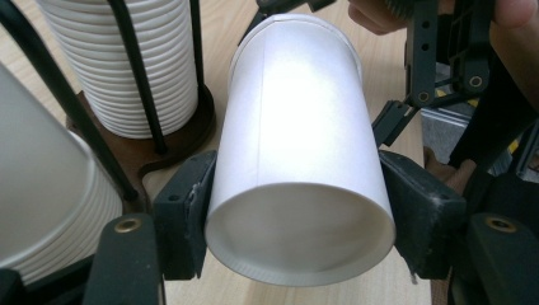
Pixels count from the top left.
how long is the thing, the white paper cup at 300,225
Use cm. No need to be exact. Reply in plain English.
Around 10 centimetres long.
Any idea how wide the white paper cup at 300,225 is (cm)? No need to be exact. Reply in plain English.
Somewhere near 5 centimetres.
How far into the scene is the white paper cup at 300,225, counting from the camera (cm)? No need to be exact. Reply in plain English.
7 centimetres from the camera.
